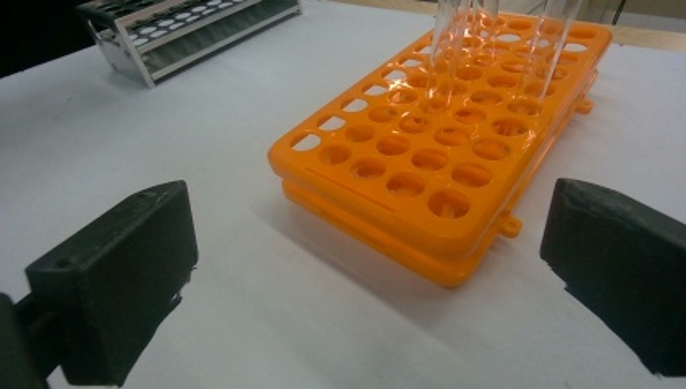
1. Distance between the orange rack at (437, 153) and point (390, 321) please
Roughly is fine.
88 millimeters
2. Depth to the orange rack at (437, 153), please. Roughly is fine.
183 millimeters
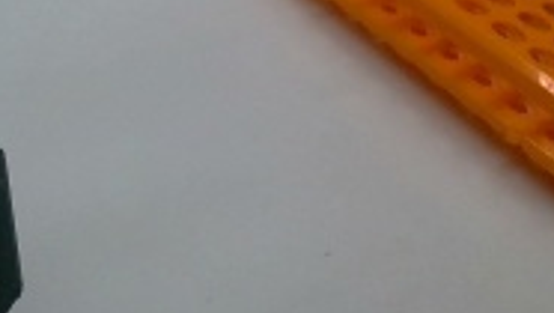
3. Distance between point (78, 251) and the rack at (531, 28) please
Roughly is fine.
228 millimeters
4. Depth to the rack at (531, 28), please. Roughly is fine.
309 millimeters
